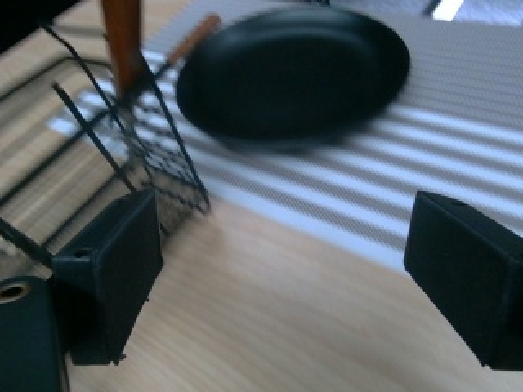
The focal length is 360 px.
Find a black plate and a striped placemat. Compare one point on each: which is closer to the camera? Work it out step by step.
Black plate: at (298, 72), depth ≈ 34.8 cm
Striped placemat: at (473, 138), depth ≈ 27.4 cm
Compare the depths: 27.4 < 34.8
Closer to the camera: striped placemat
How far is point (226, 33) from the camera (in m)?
0.38
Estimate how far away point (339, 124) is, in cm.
28.1
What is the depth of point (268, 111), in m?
0.32
